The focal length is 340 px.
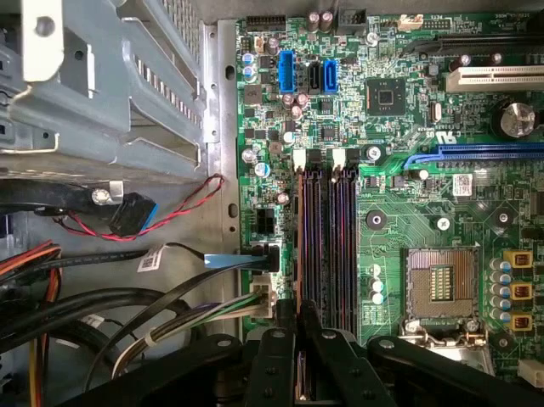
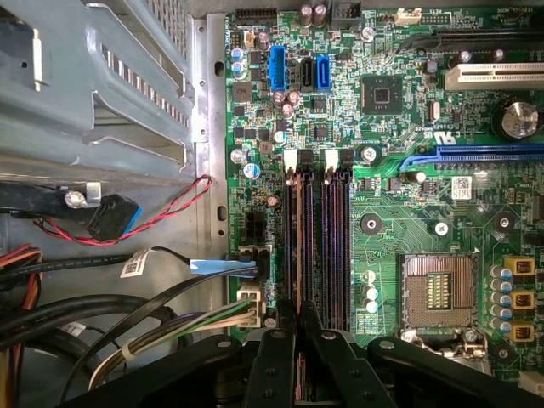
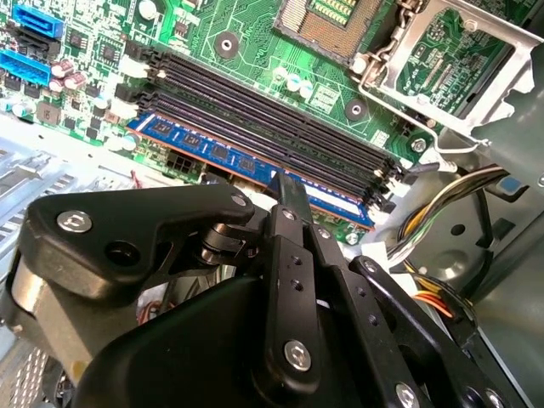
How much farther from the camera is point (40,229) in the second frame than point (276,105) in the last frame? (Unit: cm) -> 2.8
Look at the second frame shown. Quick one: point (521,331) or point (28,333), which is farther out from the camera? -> point (521,331)
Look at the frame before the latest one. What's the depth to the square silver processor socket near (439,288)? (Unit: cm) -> 18.9
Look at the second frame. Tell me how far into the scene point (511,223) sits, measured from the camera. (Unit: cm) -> 18.8
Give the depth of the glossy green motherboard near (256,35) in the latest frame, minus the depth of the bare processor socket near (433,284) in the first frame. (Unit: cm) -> -3.5
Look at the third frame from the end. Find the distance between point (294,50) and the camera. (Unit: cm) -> 19.4
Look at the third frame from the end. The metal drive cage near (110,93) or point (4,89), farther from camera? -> point (4,89)
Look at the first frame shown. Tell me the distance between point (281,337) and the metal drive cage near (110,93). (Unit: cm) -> 8.9
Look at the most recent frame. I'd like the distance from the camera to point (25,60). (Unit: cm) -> 16.2
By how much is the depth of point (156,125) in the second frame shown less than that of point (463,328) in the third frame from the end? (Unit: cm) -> 6.7
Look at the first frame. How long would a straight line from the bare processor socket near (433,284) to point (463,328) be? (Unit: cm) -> 3.2
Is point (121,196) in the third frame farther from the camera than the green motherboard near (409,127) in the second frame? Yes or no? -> no
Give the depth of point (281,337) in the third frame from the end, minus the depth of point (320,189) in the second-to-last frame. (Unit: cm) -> -7.0
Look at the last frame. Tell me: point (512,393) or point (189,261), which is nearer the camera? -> point (189,261)
